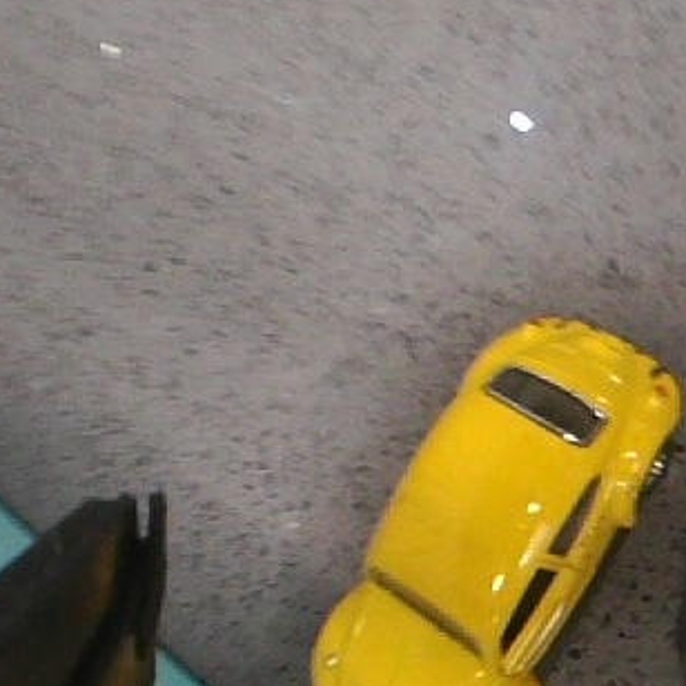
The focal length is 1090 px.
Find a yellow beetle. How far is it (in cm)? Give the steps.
Pixel: (533, 468)
Edges: (395, 491), (582, 593)
Size in the image = sqrt((582 - 395)^2 + (593 - 491)^2) = 213 px
True size ≈ 4.5 cm
Depth = focal length * true size / size in the image = 1090 * 4.5 / 213 = 23.0 cm
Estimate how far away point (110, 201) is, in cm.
32.8
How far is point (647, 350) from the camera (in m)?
0.25
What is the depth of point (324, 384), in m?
0.28
